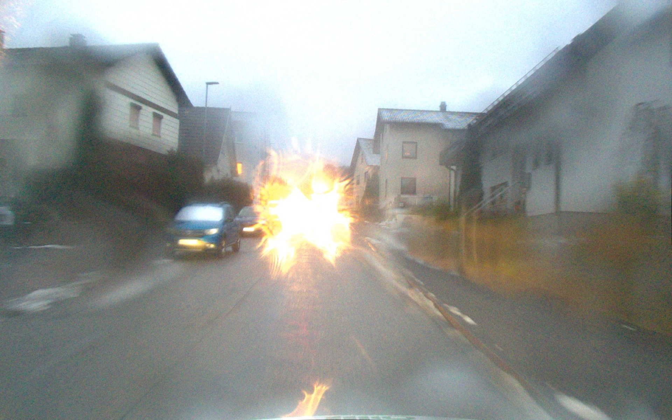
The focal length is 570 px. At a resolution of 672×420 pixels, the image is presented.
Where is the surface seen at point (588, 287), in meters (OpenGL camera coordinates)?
(3.80, -1.18, -8.72)

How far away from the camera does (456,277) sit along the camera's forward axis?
12069 millimetres

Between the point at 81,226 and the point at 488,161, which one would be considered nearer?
the point at 81,226

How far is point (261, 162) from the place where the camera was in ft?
206

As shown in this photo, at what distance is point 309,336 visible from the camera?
7135 mm

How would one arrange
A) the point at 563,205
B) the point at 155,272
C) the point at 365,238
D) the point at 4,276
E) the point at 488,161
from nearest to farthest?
the point at 4,276, the point at 155,272, the point at 563,205, the point at 488,161, the point at 365,238

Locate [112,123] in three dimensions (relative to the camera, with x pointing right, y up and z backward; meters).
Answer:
(-10.64, 3.71, -26.30)

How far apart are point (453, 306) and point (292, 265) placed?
7.01 m

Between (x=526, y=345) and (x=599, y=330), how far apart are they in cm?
129

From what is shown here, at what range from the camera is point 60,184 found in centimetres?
1744

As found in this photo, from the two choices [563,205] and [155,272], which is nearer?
[155,272]

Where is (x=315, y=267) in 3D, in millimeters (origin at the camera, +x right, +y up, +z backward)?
(-664, -1453, -14231)

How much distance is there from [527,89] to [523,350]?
11029 mm

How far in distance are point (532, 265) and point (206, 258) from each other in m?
9.09

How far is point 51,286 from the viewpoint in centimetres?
1001

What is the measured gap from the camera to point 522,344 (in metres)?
6.11

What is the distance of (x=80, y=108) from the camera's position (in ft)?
60.8

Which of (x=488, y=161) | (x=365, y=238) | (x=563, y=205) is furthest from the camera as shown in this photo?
(x=365, y=238)

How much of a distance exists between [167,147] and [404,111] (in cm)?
2377

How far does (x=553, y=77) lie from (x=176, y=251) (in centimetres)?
1079

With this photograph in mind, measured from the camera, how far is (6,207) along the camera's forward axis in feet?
43.9

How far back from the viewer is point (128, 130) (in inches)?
1079

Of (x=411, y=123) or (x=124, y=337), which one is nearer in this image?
(x=124, y=337)
